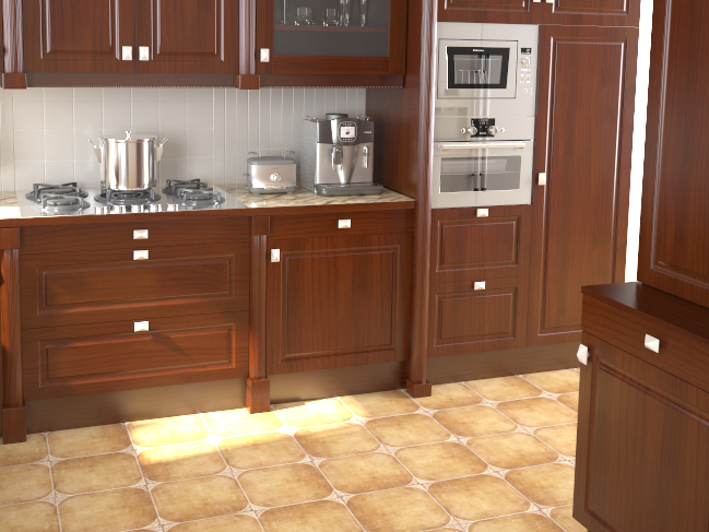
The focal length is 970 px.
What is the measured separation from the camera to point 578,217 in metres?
4.23

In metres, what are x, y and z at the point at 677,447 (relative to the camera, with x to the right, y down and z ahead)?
(0.77, 0.43, 2.33)

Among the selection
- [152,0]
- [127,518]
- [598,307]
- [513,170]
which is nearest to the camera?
[598,307]

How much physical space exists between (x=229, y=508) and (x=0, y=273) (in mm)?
1164

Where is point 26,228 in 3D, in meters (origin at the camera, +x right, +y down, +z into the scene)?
(-1.15, -0.13, 3.41)

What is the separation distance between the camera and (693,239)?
2459 millimetres

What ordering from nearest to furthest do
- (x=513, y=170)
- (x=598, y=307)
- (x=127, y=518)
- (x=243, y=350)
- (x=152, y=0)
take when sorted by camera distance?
1. (x=598, y=307)
2. (x=127, y=518)
3. (x=152, y=0)
4. (x=243, y=350)
5. (x=513, y=170)

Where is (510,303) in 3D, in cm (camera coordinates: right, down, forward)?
(68, 16, 421)

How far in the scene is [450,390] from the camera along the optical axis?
4120 mm

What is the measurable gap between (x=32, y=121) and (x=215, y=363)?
4.03ft

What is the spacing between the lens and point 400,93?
3993 millimetres

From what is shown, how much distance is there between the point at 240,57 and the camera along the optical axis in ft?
12.0

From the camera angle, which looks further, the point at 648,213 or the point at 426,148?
the point at 426,148

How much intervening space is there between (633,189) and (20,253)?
3085 mm

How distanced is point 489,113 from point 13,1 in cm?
190

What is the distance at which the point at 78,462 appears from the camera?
3.39 m

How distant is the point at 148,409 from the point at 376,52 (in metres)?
1.65

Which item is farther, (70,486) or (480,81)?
(480,81)

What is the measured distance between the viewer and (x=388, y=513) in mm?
3074

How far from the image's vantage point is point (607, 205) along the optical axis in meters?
4.27

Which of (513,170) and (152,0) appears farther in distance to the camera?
(513,170)

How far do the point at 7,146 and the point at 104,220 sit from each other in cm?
72

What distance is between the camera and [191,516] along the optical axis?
3039 mm
